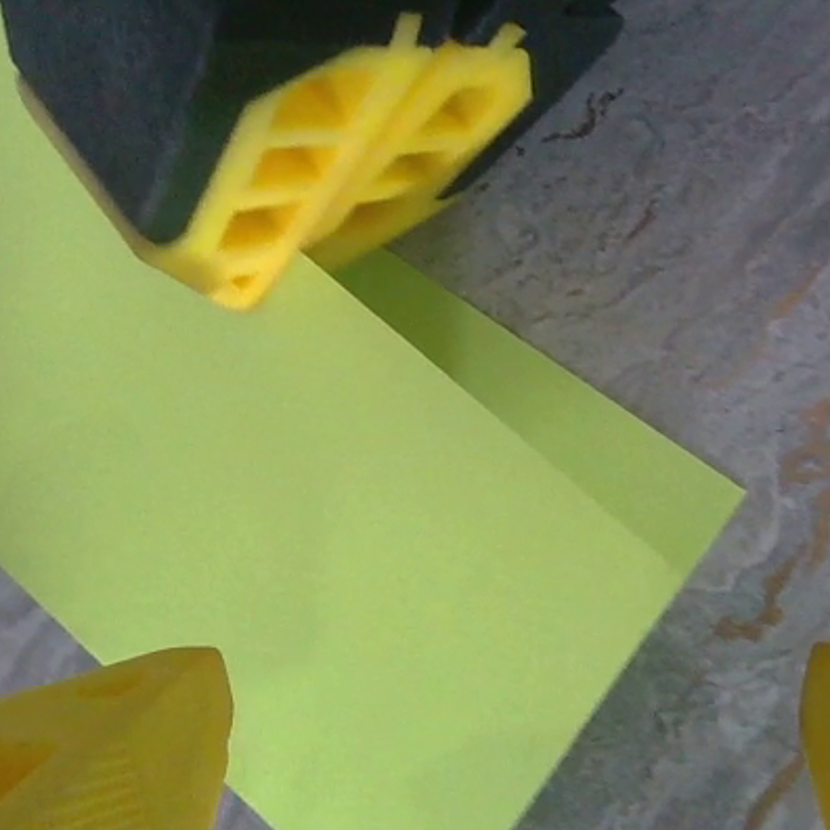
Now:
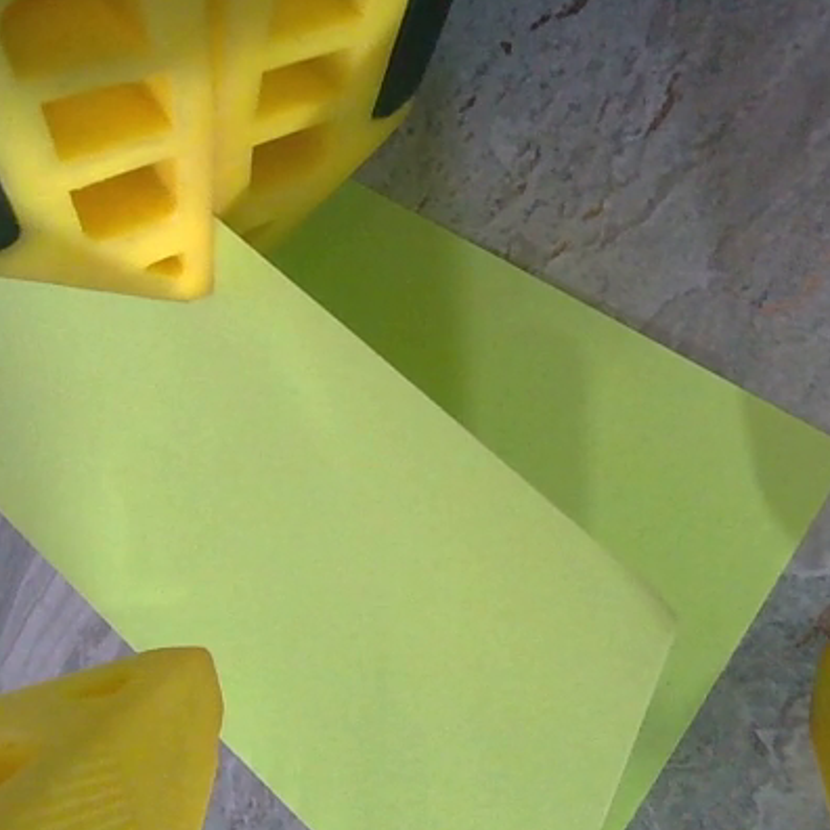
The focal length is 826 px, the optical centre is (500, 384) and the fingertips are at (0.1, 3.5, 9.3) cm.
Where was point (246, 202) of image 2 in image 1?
[325, 242]
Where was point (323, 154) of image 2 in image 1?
[387, 217]
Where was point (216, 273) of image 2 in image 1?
[272, 292]
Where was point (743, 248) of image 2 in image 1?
[690, 337]
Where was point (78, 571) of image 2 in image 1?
[10, 549]
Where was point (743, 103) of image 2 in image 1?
[701, 231]
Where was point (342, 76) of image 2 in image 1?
[433, 168]
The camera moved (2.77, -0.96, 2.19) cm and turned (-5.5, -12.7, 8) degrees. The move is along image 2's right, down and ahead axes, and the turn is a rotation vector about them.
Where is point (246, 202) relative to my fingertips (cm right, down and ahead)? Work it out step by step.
Same point in image 1: (325, 242)
Lens distortion: small
With the camera's turn undone = (325, 242) rotated by (5.5, 12.7, -8) degrees = (485, 176)
Shift in x = 485 − 246 = 239 px
Pixels from centre = 485 − 500 = -15 px
Depth = (focal length × move right − pixels from centre × move ahead) ÷ shift = (826 × 2.77 − (-15) × 2.19) ÷ 239 = (2288.02 − (-32.85)) ÷ 239 = 2320.87 ÷ 239 = 9.7 cm
Right of the camera = (x − centre x) × depth ÷ focal length = (246 − 500) × 9.7 ÷ 826 = -3.0 cm
Down from the camera = (y − centre y) × depth ÷ focal length = (202 − 384) × 9.7 ÷ 826 = -2.1 cm
Offset = (right, down, depth) − fingertips = (-3.0, -2.1, 9.7) − (0.1, 3.5, 9.3) = (-3.1, -5.6, 0.4) cm
Between the fingers? no
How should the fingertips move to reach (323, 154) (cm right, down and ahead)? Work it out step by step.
Same point in image 1: (387, 217)
Lens distortion: small
With the camera's turn undone = (387, 217) rotated by (5.5, 12.7, -8) degrees = (542, 139)
Shift in x = 542 − 323 = 219 px
Pixels from centre = 542 − 500 = 42 px
Depth = (focal length × move right − pixels from centre × move ahead) ÷ shift = (826 × 2.77 − 42 × 2.19) ÷ 219 = (2288.02 − 91.98) ÷ 219 = 2196.04 ÷ 219 = 10.0 cm
Right of the camera = (x − centre x) × depth ÷ focal length = (323 − 500) × 10.0 ÷ 826 = -2.1 cm
Down from the camera = (y − centre y) × depth ÷ focal length = (154 − 384) × 10.0 ÷ 826 = -2.8 cm
Offset = (right, down, depth) − fingertips = (-2.1, -2.8, 10.0) − (0.1, 3.5, 9.3) = (-2.2, -6.3, 0.7) cm
Between the fingers? no
